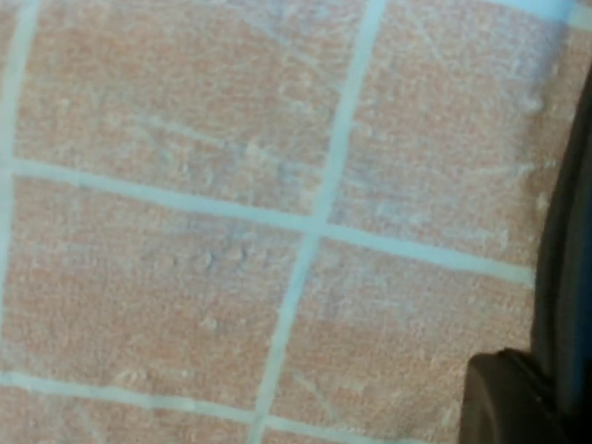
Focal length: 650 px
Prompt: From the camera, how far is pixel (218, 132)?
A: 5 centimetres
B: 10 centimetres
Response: B

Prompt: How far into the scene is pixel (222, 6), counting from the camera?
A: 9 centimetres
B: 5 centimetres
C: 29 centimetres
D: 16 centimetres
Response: A

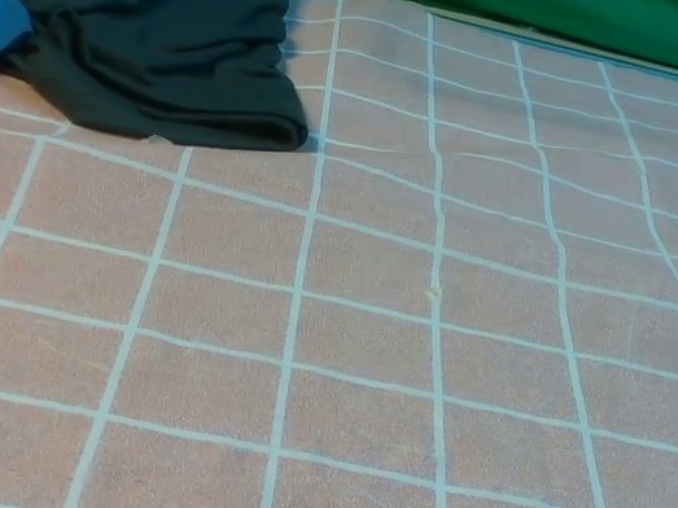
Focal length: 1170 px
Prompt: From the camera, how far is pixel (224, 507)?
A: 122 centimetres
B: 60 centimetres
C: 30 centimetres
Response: C

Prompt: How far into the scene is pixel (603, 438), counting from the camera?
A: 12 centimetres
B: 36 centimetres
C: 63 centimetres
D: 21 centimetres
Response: B

